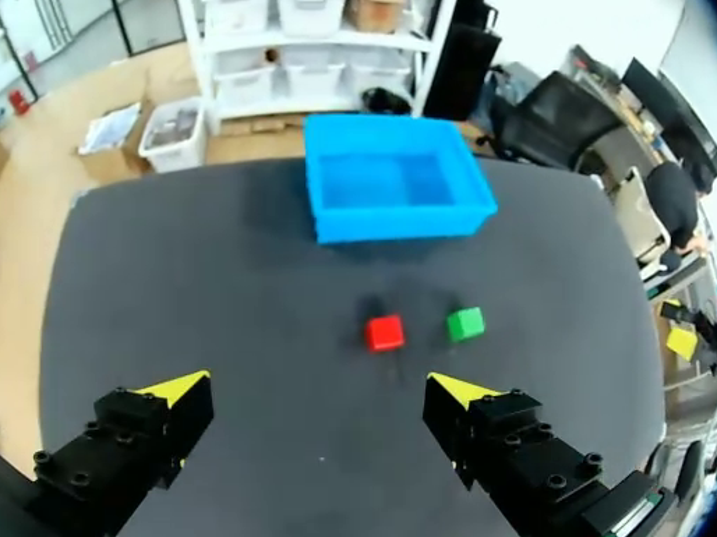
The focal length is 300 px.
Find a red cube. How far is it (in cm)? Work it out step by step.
Position in the image: (385, 334)
Endpoints: (366, 336), (403, 330)
Span in the image = √((403 - 366)² + (336 - 330)²) = 37 px
Physical span ≈ 3.9 cm
Distance from the camera = focal length × physical span / span in the image = 300 × 3.9 / 37 = 31.6 cm
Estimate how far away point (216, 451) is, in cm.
25.0
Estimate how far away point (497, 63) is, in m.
1.38
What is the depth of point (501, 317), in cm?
32.9
